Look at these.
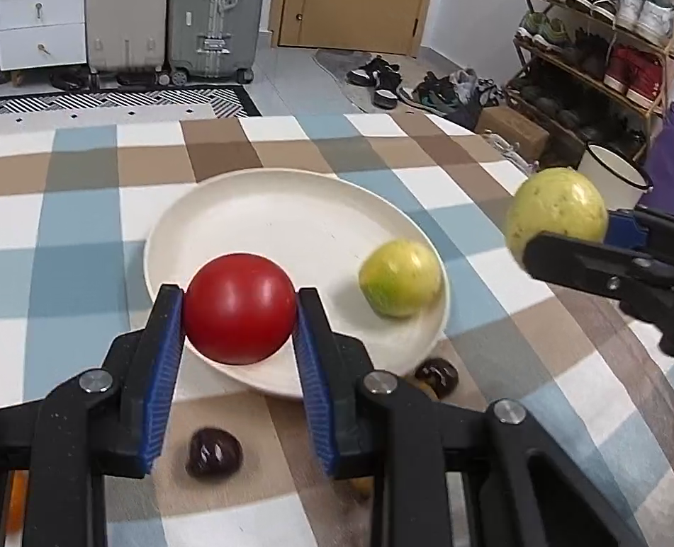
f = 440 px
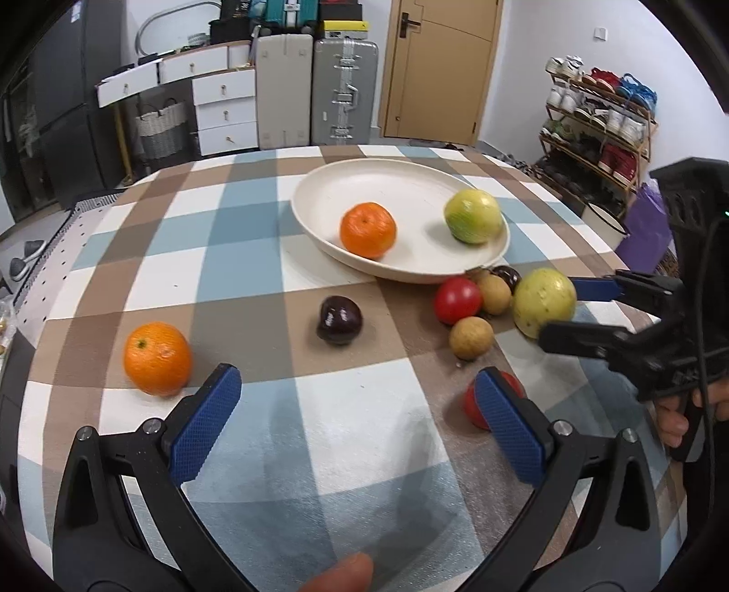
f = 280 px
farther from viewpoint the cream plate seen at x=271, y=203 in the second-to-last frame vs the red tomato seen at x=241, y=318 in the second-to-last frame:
the cream plate
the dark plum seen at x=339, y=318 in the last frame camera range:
16.7 centimetres
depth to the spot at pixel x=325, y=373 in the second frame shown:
16.4 centimetres
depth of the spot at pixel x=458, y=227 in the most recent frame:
24.7 centimetres
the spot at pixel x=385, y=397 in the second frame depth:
15.6 centimetres
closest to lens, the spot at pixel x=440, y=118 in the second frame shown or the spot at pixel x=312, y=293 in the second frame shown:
the spot at pixel x=312, y=293 in the second frame shown
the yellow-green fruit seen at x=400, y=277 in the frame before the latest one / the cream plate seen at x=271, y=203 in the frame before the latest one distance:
14.1 centimetres
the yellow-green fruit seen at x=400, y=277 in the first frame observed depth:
28.8 centimetres
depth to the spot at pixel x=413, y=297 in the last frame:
21.5 centimetres
